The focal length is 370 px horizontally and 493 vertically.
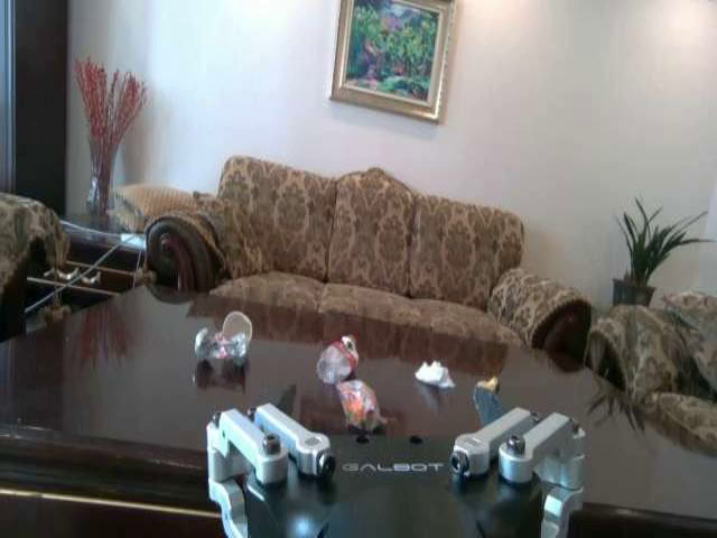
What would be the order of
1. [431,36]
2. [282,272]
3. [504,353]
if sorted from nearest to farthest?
[504,353] → [282,272] → [431,36]

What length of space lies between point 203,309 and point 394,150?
1881mm

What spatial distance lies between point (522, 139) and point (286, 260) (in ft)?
6.334

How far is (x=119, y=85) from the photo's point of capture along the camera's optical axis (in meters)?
2.566

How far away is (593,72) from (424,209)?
160.8cm

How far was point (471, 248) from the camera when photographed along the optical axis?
2.498 m

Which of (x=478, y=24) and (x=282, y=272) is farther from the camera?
(x=478, y=24)

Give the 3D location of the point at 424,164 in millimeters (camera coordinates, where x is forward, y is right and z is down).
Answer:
(2791, 476, -639)

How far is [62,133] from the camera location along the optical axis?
8.409ft

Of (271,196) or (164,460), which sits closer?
(164,460)

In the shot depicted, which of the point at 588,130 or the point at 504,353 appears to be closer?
the point at 504,353

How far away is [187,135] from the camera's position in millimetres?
2663

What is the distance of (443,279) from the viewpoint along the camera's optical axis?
2.464 meters

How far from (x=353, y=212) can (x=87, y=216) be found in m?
1.740

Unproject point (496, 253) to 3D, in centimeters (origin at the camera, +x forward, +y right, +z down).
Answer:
(251.2, 93.3, -11.2)

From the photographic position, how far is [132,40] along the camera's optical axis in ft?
8.472

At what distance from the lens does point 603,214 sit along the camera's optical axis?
2.893 m

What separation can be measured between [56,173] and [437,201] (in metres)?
2.682

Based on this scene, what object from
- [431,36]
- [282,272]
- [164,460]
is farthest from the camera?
[431,36]

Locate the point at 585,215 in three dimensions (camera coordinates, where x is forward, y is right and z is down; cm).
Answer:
(288.7, 178.3, -35.7)

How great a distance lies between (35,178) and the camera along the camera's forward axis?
238.1 centimetres

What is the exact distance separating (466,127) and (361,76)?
85.0cm

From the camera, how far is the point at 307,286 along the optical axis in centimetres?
211.8
